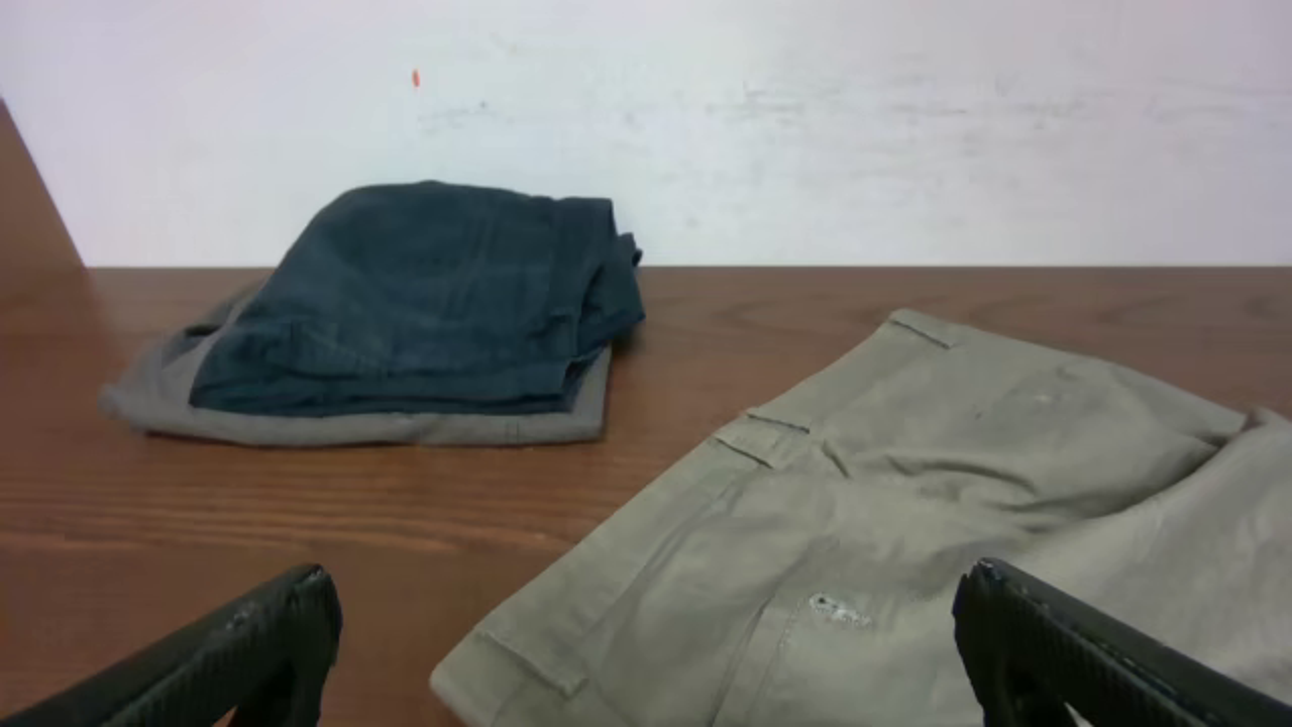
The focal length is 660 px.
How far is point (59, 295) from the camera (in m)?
0.566
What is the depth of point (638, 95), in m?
0.534
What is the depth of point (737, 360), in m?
0.472
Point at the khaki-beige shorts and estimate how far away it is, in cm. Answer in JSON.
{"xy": [747, 606], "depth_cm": 26.3}
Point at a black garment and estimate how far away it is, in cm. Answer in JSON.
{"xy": [447, 299], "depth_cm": 45.2}
